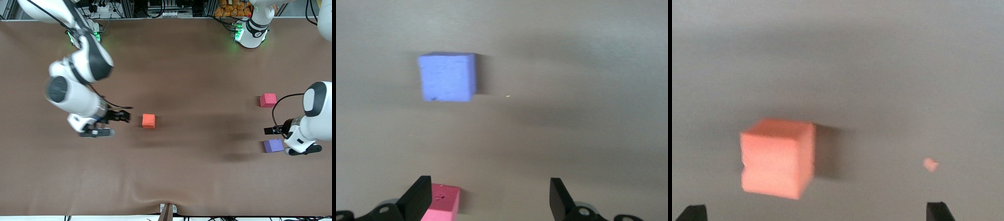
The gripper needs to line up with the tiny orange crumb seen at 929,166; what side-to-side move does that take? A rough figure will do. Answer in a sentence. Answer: I'd say 11 centimetres to the right.
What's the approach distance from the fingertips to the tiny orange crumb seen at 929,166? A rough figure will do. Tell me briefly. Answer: 23 centimetres in the pointing direction.
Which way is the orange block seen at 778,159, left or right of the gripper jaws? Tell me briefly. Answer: My answer: left.
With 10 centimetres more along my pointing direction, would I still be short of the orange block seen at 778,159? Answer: yes
